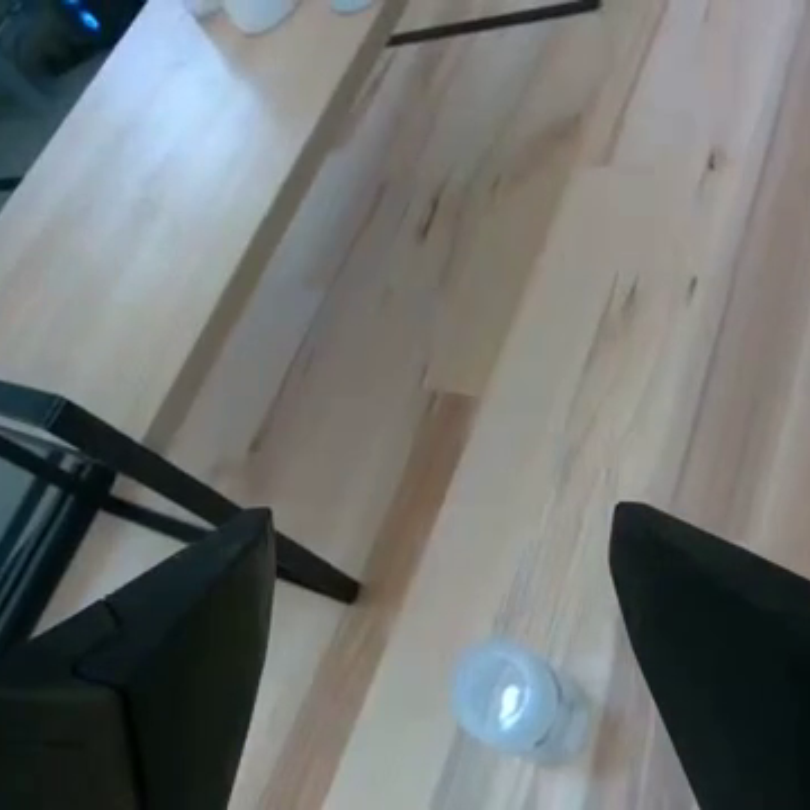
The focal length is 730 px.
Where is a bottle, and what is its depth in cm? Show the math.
Pixel: (518, 707)
Edge pixels: (506, 749), (537, 656)
Apparent size = sqrt((537 - 506)^2 + (749 - 656)^2) = 98 px
Physical size ≈ 3.0 cm
Distance = focal length * physical size / apparent size = 730 * 3.0 / 98 = 22.3 cm
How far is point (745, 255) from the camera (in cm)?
33.4
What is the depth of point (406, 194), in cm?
46.5
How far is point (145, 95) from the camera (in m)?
0.36
